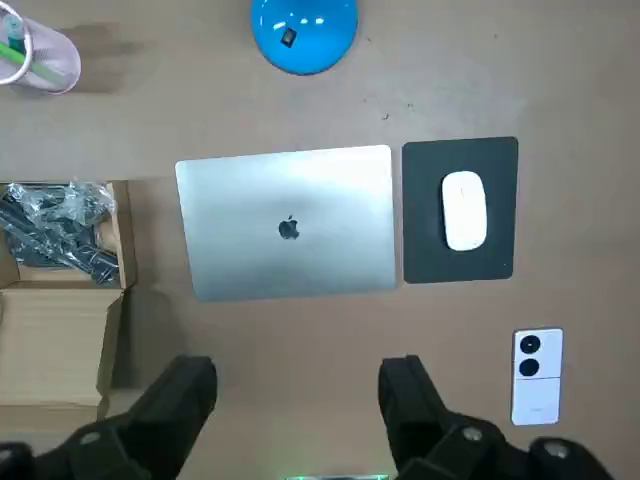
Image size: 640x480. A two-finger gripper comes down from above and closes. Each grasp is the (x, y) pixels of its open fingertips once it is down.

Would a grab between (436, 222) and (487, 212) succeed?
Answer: Yes

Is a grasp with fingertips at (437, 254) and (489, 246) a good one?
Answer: No

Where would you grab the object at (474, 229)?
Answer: [[434, 214], [487, 207]]

